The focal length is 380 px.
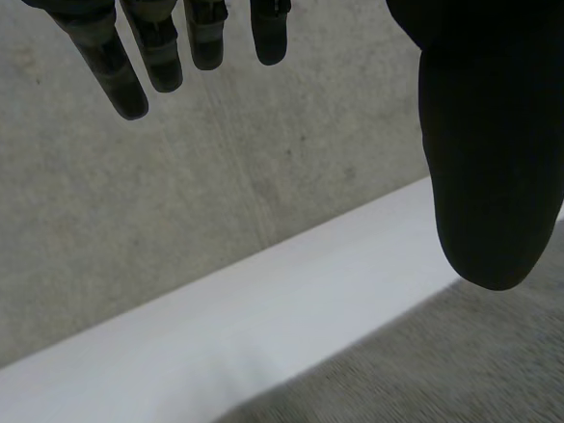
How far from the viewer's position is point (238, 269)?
650 mm

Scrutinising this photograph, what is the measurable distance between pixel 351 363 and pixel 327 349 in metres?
0.036

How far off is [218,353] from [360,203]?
17.68 inches

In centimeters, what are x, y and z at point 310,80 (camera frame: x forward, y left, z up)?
(71.6, -5.5, 24.9)

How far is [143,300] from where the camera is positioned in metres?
0.629

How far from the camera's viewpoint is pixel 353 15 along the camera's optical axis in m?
0.740

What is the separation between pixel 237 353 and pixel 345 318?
0.125 metres

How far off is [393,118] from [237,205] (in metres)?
0.382

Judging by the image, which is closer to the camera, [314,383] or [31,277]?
[314,383]

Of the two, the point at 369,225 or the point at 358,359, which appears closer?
the point at 358,359

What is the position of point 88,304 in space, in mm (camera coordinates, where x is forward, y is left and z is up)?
(599, 307, -147)

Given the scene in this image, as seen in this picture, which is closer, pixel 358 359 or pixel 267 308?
pixel 358 359

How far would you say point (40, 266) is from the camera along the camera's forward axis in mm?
571

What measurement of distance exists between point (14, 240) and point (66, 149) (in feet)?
0.501

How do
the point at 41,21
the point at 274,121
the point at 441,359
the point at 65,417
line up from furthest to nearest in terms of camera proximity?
the point at 274,121 → the point at 41,21 → the point at 65,417 → the point at 441,359

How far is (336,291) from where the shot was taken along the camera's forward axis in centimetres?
47.6

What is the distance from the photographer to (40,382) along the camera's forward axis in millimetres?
489

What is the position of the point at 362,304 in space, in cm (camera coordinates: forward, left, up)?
(43.2, -9.1, -10.7)

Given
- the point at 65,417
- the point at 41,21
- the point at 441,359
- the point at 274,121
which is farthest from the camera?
the point at 274,121

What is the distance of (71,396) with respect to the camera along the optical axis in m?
0.436

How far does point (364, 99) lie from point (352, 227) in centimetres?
27.6

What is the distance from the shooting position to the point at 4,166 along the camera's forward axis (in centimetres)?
54.5

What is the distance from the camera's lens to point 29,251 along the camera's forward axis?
56.4 centimetres
